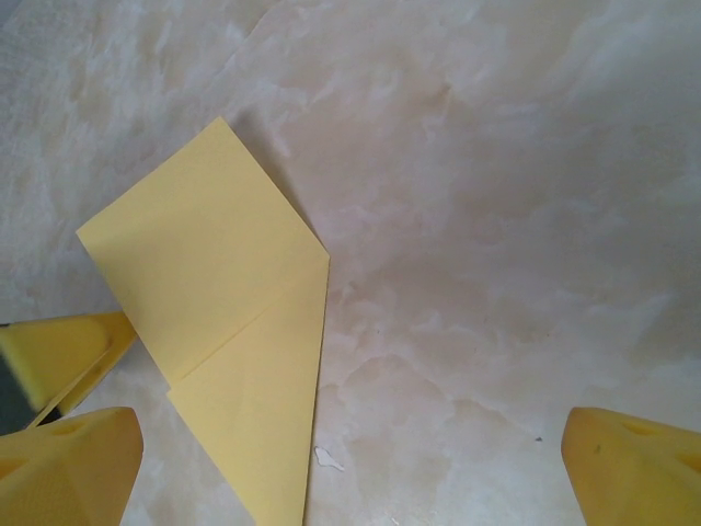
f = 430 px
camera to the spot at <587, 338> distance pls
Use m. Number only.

0.128

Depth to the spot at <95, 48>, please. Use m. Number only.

0.390

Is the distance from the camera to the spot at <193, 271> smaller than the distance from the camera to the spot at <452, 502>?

No.

